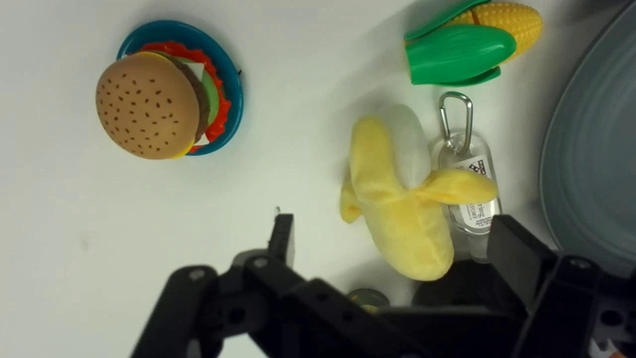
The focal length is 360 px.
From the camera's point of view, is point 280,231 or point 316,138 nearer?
point 280,231

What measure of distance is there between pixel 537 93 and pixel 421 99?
0.249ft

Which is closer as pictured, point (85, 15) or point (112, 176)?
point (85, 15)

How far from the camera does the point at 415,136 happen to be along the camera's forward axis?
22.8 cm

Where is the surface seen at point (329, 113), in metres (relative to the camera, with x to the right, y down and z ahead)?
(0.007, -0.049, 0.270)

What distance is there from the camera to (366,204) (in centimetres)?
23.1

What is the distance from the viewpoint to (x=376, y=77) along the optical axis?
0.255m

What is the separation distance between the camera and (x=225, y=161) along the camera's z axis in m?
0.299

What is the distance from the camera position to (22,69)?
287 millimetres

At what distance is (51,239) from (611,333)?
438mm

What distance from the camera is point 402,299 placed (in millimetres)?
339

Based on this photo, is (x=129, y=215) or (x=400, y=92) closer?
(x=400, y=92)

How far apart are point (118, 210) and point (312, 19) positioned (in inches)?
9.61

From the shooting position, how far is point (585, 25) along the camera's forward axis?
0.225 metres

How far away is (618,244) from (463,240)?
4.47 inches

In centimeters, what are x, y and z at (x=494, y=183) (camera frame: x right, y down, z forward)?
(11.8, 0.3, 24.5)

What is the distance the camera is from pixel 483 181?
23.8 centimetres
